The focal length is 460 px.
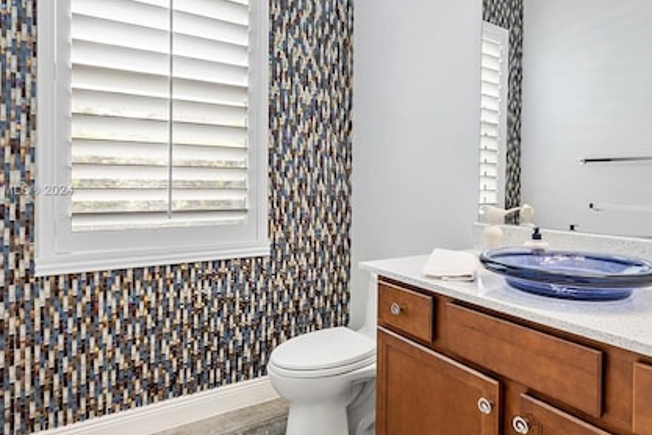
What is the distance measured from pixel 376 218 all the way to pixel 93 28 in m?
1.64

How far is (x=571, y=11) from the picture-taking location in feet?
5.02

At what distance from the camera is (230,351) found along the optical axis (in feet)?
8.19

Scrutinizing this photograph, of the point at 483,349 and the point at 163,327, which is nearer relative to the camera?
the point at 483,349

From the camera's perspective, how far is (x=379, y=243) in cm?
257

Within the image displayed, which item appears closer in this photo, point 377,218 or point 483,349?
point 483,349

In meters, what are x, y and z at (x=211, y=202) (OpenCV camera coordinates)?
(-0.57, -0.08, 2.39)

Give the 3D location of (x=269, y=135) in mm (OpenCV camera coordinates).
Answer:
(-295, -452, 2509)

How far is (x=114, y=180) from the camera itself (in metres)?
2.18

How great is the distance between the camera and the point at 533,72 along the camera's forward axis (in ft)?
5.47

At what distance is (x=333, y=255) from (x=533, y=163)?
1.39 meters

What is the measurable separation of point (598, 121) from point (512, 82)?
1.32 ft

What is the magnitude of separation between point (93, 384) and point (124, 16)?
1665 millimetres

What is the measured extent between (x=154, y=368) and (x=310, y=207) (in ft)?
3.66

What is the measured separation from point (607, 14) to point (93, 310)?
2392 mm

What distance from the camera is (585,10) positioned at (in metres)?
1.49

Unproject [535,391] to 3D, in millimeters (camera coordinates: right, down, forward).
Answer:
(502, 414, 1064)

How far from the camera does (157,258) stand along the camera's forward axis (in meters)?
2.29

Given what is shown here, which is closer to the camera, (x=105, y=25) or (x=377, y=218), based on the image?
(x=105, y=25)

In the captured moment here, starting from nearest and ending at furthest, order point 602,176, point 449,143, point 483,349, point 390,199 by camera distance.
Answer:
point 483,349 → point 602,176 → point 449,143 → point 390,199

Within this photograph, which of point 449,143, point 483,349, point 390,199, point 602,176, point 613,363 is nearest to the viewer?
point 613,363

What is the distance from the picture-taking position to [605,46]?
4.68 ft

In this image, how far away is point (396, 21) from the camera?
2.35 meters
